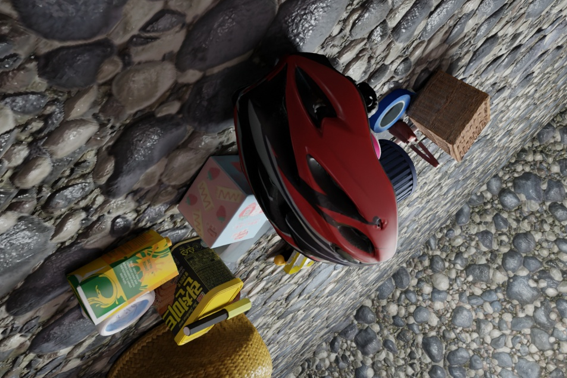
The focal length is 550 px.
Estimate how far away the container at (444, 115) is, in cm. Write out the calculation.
Edges: (418, 91), (479, 135)
Physical span ≈ 14.9 cm
Apparent span = √((479 - 418)² + (135 - 91)²) = 75 px
Depth = focal length × physical span / apparent span = 550 × 14.9 / 75 = 109.3 cm
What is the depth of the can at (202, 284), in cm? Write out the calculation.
Edges: (172, 245), (215, 324)
Physical span ≈ 13.6 cm
Apparent span = √((215 - 172)² + (324 - 245)²) = 90 px
Depth = focal length × physical span / apparent span = 550 × 13.6 / 90 = 83.1 cm
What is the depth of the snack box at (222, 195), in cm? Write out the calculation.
Edges: (208, 158), (245, 239)
Physical span ≈ 11.9 cm
Apparent span = √((245 - 208)² + (239 - 158)²) = 89 px
Depth = focal length × physical span / apparent span = 550 × 11.9 / 89 = 73.5 cm
